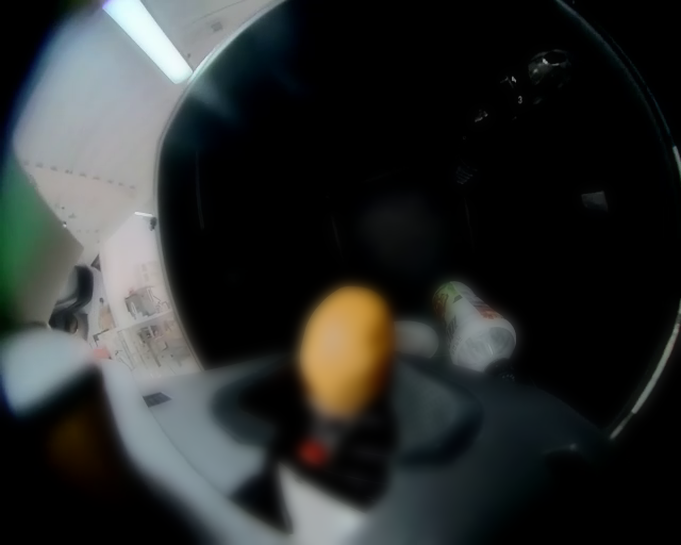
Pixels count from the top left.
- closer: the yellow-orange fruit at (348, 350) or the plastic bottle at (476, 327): The yellow-orange fruit
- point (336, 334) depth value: 8 cm
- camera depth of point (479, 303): 18 cm
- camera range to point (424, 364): 7 cm
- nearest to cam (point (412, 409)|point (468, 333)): Point (412, 409)
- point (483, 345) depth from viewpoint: 14 cm
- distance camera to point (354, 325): 8 cm
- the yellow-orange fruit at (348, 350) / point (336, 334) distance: 1 cm
